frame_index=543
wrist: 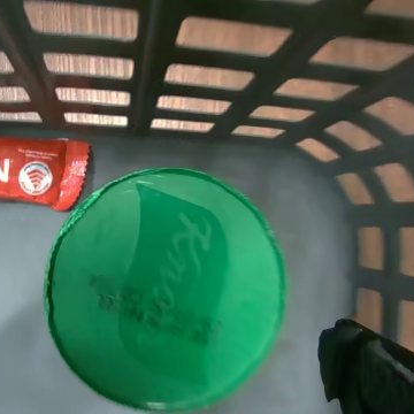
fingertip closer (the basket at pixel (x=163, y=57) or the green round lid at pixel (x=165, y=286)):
The green round lid.
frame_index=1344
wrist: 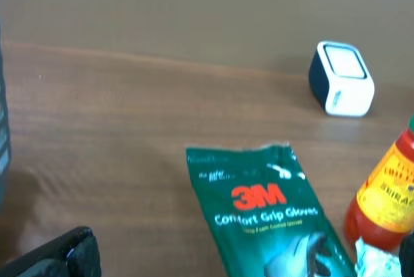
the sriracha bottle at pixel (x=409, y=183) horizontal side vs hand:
Right.
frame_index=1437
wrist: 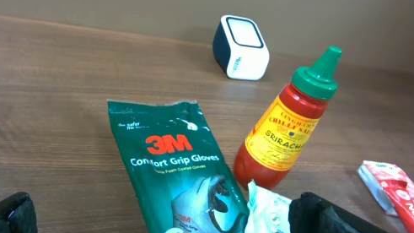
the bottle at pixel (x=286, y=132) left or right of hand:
Right.
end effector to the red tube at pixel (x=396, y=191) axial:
20 cm.
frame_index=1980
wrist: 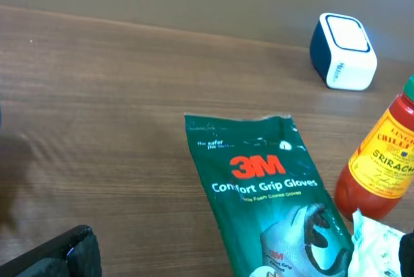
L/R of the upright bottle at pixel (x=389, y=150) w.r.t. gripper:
Right.
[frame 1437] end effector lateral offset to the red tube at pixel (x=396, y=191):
Right 30 cm.
